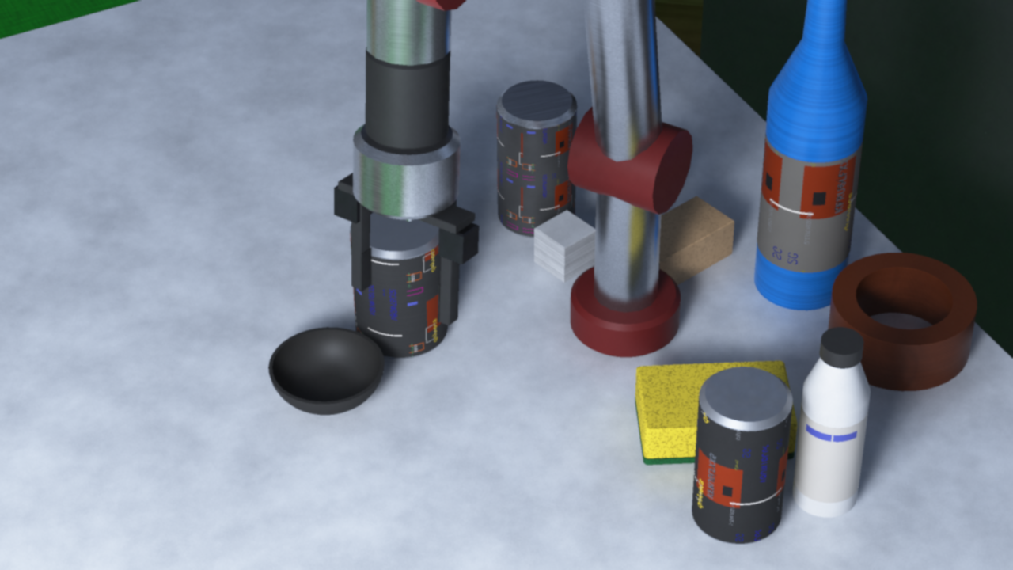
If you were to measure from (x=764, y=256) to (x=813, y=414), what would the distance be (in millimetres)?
254

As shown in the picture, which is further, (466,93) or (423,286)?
(466,93)

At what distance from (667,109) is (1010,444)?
1.638 feet

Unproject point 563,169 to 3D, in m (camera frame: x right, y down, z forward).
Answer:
(0.047, -0.095, 1.961)

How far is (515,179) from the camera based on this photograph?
1.963 m

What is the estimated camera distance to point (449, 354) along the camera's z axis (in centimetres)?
188.9

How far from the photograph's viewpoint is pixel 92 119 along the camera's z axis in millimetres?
2136

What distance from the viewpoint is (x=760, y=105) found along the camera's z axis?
261.4cm

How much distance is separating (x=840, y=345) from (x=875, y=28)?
76.0 centimetres

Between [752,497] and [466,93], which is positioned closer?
[752,497]

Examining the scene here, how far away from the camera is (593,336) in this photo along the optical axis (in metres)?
1.877

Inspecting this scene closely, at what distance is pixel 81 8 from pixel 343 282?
6.801 feet

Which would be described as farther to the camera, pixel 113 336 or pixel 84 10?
pixel 84 10

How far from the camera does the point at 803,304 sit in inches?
75.75

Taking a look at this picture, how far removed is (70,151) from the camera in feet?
6.889

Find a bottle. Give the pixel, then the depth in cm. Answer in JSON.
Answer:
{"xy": [832, 427], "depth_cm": 169.0}

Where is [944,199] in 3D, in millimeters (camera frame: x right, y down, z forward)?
(431, -85, 2334)

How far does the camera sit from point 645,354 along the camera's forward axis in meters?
1.881
